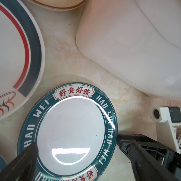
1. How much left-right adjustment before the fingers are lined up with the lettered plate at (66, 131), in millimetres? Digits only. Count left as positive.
32
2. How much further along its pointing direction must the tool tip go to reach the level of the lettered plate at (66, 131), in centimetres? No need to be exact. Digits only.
7
